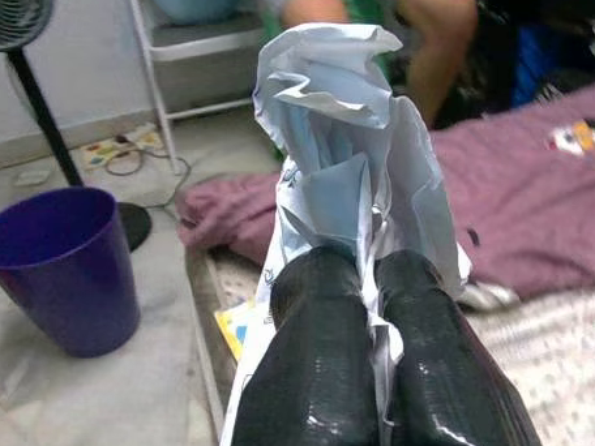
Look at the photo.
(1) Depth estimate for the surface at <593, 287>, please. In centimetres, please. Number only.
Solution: 56.9
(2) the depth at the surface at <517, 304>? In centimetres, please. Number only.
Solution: 56.3
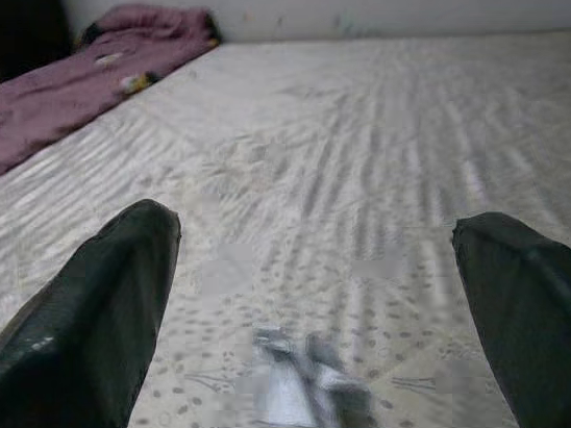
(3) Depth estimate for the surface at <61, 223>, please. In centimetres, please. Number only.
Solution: 55.1
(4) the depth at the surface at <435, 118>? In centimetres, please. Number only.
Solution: 73.7
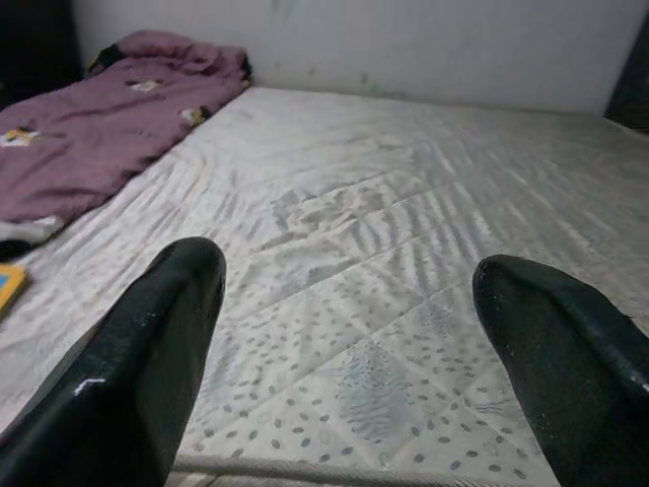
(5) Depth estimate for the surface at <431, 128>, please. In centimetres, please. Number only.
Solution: 111.7
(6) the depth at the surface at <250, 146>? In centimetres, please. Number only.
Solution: 88.1
